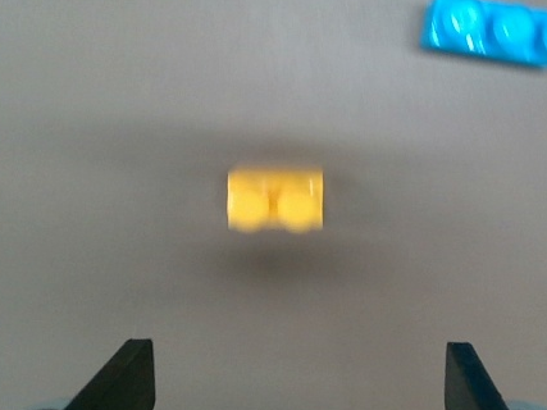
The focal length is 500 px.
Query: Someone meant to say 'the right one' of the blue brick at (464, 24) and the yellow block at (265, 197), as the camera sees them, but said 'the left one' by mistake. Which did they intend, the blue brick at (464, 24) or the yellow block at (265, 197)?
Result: the blue brick
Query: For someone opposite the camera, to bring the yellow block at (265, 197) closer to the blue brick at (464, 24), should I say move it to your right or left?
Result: left
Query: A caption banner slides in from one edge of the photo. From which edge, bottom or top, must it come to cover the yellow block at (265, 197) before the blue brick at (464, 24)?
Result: bottom
